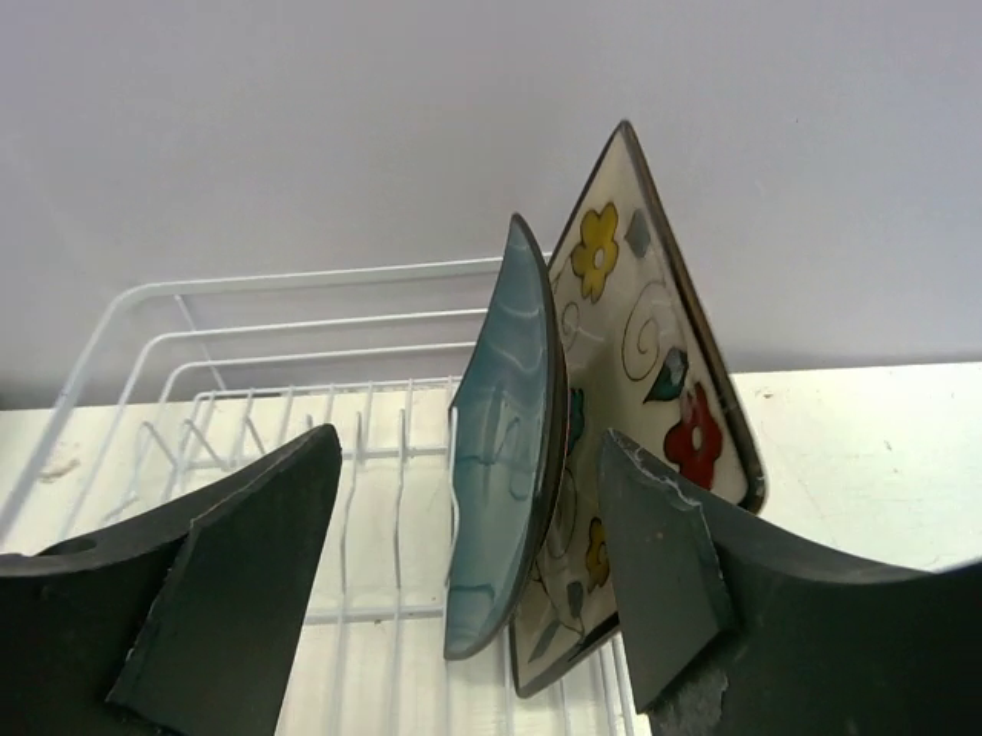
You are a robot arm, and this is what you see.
The rack at 233,371 is at a depth of 443 mm.
Measured at the fingertips, my distance to the dark floral plate at 527,353 is 101 mm.
Along the camera's viewing axis, the cream floral plate at 646,368 is 239 mm out.
Relative to the end effector, the rack at 233,371 falls on the left.
